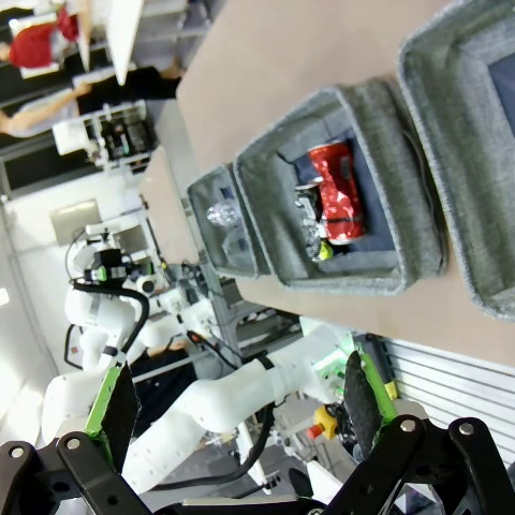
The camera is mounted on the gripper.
Estimate the actual length of the red can at (332, 158). [meters] Round it. Digits only.
0.13

How wide is the red can at (332, 158), so I know how far to open the claw in meters? Round it. Digits only.
0.04

